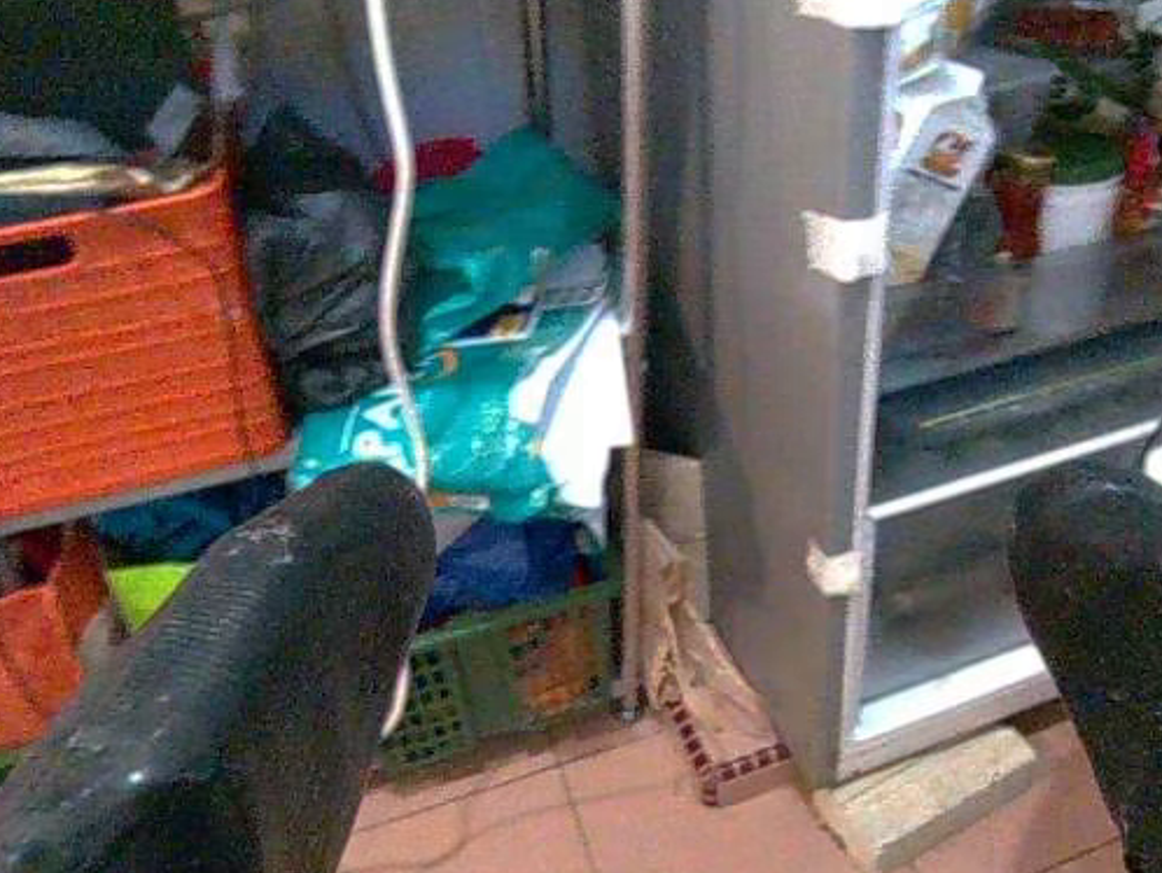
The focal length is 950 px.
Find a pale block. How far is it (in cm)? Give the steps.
Location: (922, 792)
Opposite edges: (835, 837), (1042, 765)
Size in the image = sqrt((1042 - 835)**2 + (837 - 765)**2) = 219 px
Real size ~ 21.4 cm
Distance = focal length * real size / size in the image = 950 * 21.4 / 219 = 92.8 cm
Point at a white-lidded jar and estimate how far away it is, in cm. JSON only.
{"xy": [1072, 183], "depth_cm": 76.7}
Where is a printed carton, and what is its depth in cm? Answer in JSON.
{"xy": [939, 141], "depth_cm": 68.3}
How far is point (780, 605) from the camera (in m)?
0.81
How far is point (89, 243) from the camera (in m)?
0.54
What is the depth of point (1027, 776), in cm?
90.8
